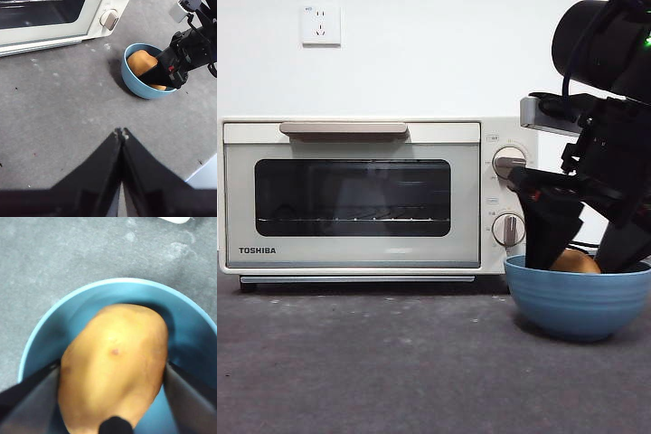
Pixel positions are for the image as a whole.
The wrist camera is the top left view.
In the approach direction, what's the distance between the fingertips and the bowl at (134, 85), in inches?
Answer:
Approx. 13.5 in.
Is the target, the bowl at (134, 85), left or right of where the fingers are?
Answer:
Right.
